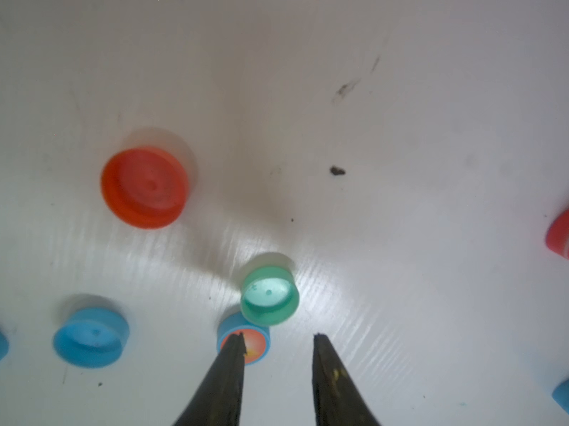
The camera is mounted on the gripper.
Which lies at a shorter distance from the camera: the surface at (533, 275) or the surface at (369, 260)? Reply in plain English. Answer: In the comparison between the surface at (533, 275) and the surface at (369, 260), the closer to the camera is the surface at (369, 260).
Answer this for the image: the surface at (72, 22) closer to the camera than the surface at (361, 305)? Answer: Yes.
What's the distance to the surface at (431, 147) from the camera position, in metres? A rough figure will do. Reply in plain English. Answer: Looking through the camera, the surface at (431, 147) is about 0.10 meters away.
Which of the surface at (480, 219) and the surface at (508, 292) is at the front, depth-wise? Reply in plain English. Answer: Of the surface at (480, 219) and the surface at (508, 292), nearest the camera position is the surface at (480, 219).
How much distance lies between the surface at (72, 22) and the surface at (508, 292), point to point, in metres? A rough figure will do. Reply in plain English. Answer: As the crow flies, the surface at (72, 22) to the surface at (508, 292) is 0.23 meters.
